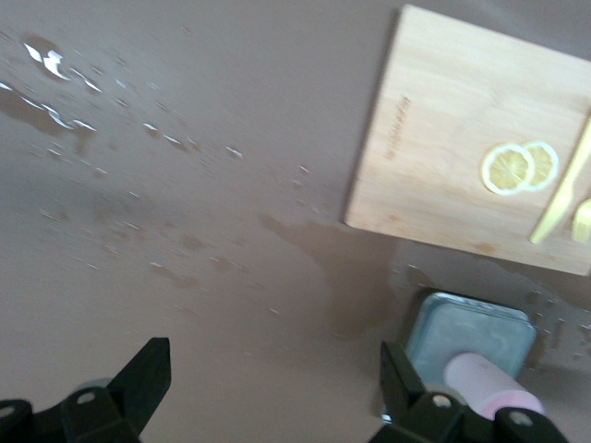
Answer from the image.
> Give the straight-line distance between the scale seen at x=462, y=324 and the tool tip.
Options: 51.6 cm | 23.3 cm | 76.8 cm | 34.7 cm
34.7 cm
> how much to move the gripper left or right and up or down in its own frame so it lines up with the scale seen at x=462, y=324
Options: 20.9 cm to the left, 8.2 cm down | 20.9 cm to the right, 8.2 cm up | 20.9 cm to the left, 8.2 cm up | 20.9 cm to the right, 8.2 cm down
20.9 cm to the right, 8.2 cm down
